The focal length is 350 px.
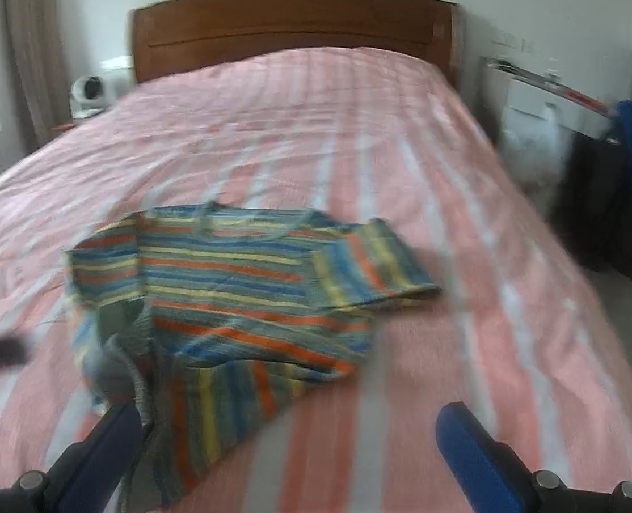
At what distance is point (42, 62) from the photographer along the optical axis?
1556mm

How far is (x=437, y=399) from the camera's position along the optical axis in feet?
0.974

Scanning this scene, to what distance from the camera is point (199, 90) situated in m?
1.480

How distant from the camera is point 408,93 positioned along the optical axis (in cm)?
135.4

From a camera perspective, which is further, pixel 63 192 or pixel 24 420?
pixel 63 192

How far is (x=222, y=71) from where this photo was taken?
1.565 m

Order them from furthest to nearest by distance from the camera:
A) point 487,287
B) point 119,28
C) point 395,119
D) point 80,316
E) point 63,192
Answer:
point 119,28
point 395,119
point 63,192
point 487,287
point 80,316

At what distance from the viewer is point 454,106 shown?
51.54 inches

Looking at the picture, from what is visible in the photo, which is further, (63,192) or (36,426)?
(63,192)

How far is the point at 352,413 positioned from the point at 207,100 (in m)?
1.409

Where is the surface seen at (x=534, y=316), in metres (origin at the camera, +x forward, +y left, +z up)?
(0.378, -0.279, -0.065)

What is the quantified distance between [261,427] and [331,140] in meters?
0.749

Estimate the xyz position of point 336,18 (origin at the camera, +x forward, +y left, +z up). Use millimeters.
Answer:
(1526, -132, 1251)

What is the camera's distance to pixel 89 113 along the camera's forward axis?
177.8cm

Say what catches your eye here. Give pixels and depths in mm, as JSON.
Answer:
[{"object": "sweater", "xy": [235, 300], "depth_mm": 379}, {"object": "wooden headboard", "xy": [293, 22], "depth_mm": 1550}, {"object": "bed", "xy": [451, 312], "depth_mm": 388}]

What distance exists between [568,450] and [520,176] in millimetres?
1558

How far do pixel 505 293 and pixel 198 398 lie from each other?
0.385 m

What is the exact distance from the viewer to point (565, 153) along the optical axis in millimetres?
1362
